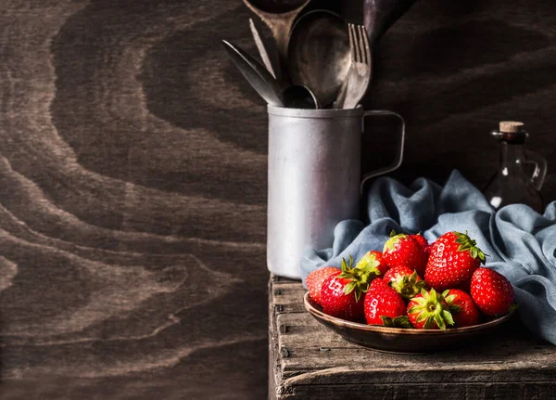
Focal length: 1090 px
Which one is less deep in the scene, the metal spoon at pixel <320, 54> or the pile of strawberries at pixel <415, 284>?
The pile of strawberries is in front.
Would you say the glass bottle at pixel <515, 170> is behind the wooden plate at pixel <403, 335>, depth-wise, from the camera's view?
yes
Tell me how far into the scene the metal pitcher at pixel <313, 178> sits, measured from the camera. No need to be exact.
Looks like 902 mm.
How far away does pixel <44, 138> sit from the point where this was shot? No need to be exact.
Its depth is about 996 mm.
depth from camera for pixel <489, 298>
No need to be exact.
The camera is 753 mm from pixel <489, 298>.
